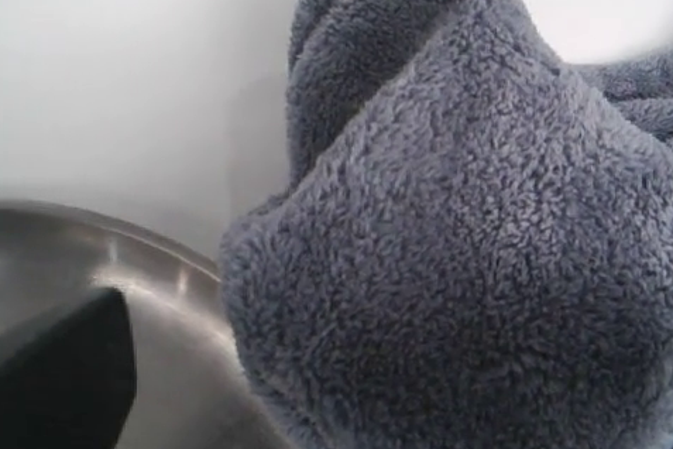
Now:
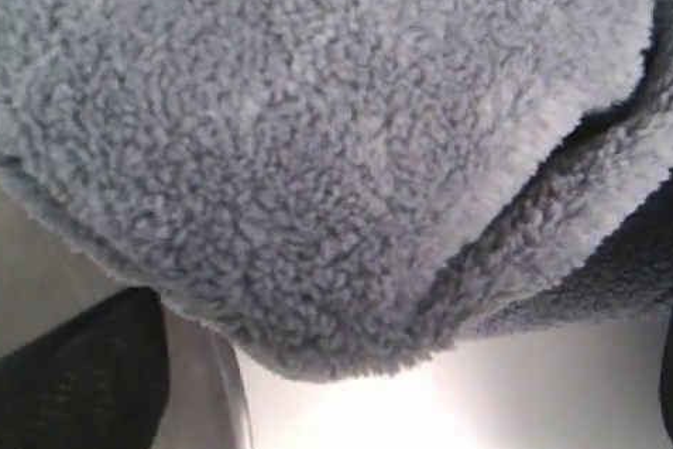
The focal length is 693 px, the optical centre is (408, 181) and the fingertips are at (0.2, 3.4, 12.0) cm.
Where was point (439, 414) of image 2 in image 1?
out of view
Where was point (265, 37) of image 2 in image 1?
[480, 317]
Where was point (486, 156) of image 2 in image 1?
[651, 419]
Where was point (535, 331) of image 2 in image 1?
out of view
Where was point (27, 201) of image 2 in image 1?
[294, 432]
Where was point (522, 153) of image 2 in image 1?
out of view
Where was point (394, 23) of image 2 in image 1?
[576, 307]
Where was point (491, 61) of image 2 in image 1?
[654, 341]
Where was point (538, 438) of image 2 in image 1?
out of view
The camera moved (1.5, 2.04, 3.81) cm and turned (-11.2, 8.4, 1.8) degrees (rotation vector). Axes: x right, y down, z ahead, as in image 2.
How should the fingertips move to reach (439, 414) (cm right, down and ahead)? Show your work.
In image 1: out of view, so can't triangulate
Depth ≈ 19.7 cm
Right of the camera = (x − centre x) × depth ÷ focal length = (439 − 408) × 19.7 ÷ 693 = 0.9 cm
Down from the camera = (y − centre y) × depth ÷ focal length = (414 − 181) × 19.7 ÷ 693 = 6.6 cm
From the fingertips = (right, down, depth) − fingertips = (0.9, 6.6, 19.7) − (0.2, 3.4, 12.0) = (0.7, 3.2, 7.7) cm
Would closing now pinch that exact spot? no
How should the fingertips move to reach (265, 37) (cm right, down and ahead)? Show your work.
In image 1: (480, 317)
Lens distortion: small
With the camera's turn undone = (480, 317) rotated by (11.2, -8.4, -1.8) degrees = (379, 179)
Parallax in y = 179 − 37 = 142 px
Pixels from centre = 179 − 181 = -2 px
Depth = (focal length × move down − pixels from centre × move ahead) ÷ parallax = (693 × 2.04 − (-2) × 3.81) ÷ 142 = (1413.72 − (-7.62)) ÷ 142 = 1421.34 ÷ 142 = 10.0 cm
Right of the camera = (x − centre x) × depth ÷ focal length = (265 − 408) × 10.0 ÷ 693 = -2.1 cm
Down from the camera = (y − centre y) × depth ÷ focal length = (37 − 181) × 10.0 ÷ 693 = -2.1 cm
From the fingertips = (right, down, depth) − fingertips = (-2.1, -2.1, 10.0) − (0.2, 3.4, 12.0) = (-2.3, -5.5, -2.0) cm
Would closing now pinch that exact spot? no
